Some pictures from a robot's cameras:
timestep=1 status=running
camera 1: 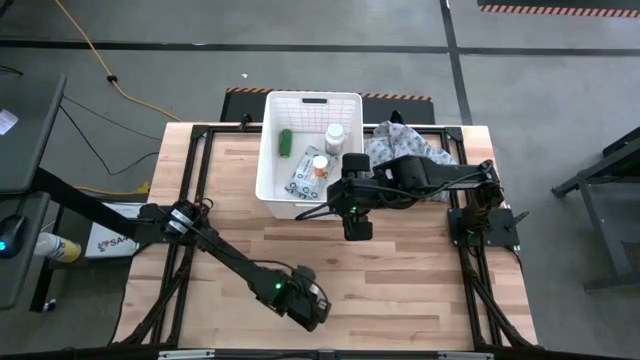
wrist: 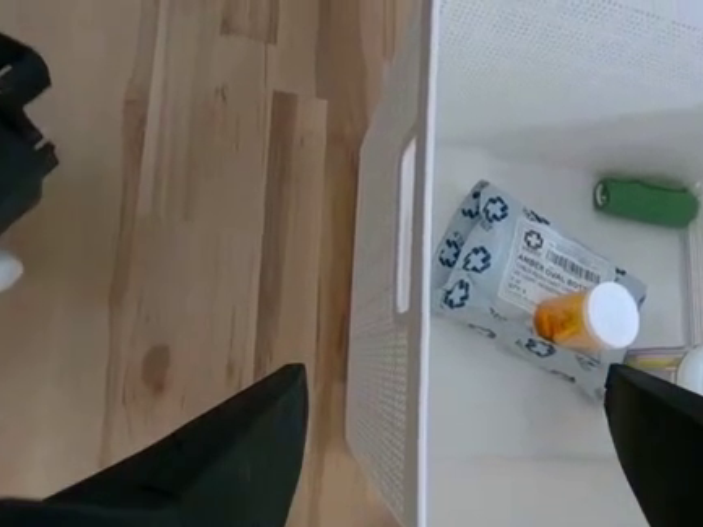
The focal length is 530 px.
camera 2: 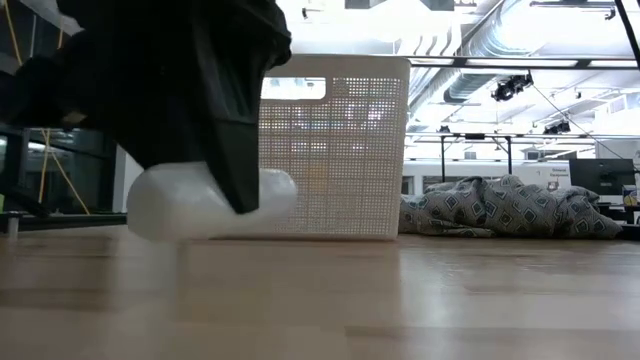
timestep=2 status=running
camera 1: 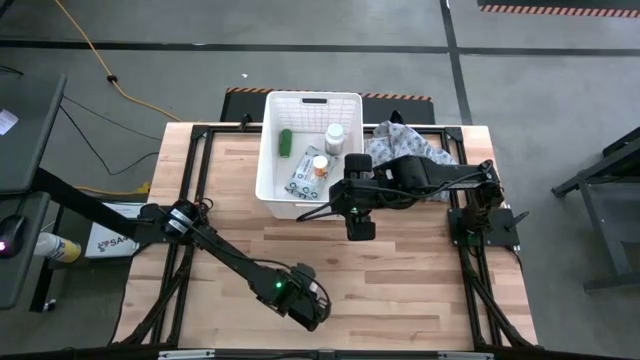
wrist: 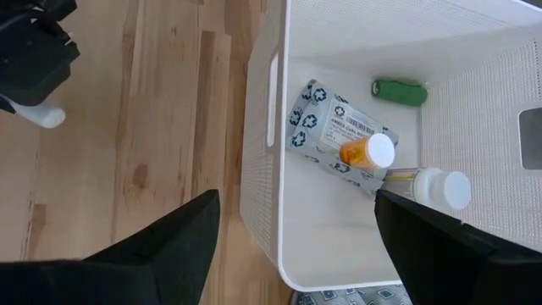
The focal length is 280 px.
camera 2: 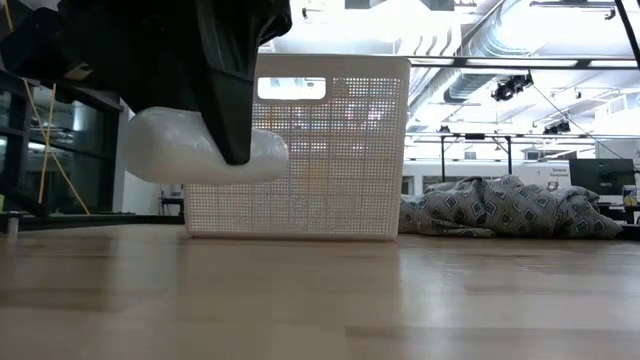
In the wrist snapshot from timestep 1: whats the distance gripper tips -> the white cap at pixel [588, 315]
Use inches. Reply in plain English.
Estimated at 10.3 inches.
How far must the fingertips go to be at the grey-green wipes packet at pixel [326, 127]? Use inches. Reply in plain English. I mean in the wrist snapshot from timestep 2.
Around 12.2 inches to the grey-green wipes packet at pixel [326, 127].
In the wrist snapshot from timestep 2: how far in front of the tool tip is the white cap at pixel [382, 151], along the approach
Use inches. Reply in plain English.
Roughly 9.2 inches.
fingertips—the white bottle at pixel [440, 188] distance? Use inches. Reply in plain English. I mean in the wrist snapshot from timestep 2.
roughly 13.0 inches
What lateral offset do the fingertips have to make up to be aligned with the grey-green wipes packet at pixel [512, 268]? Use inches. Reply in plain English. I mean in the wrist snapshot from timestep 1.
Approximately 2.5 inches right.
